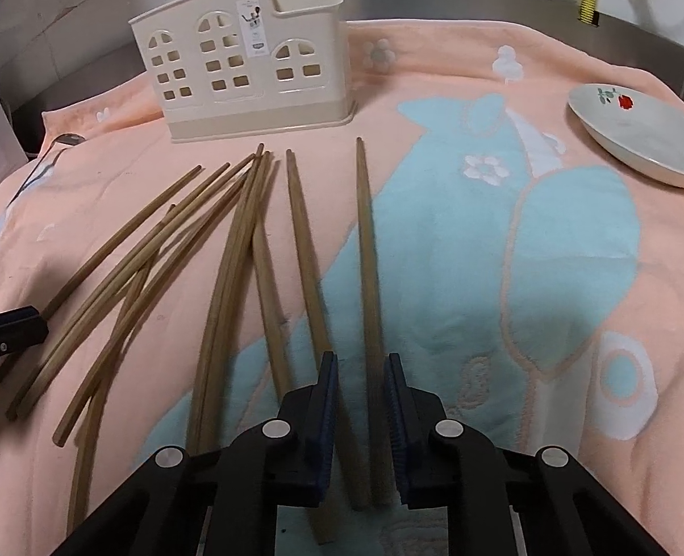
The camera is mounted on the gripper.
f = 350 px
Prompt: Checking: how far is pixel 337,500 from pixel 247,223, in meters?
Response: 0.154

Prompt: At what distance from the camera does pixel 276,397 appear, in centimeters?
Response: 13.5

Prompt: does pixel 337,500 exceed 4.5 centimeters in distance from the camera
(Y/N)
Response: Y

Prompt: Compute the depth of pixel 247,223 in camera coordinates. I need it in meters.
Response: 0.200

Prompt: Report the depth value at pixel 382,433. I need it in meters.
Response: 0.119

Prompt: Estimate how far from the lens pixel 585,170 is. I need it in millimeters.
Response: 209

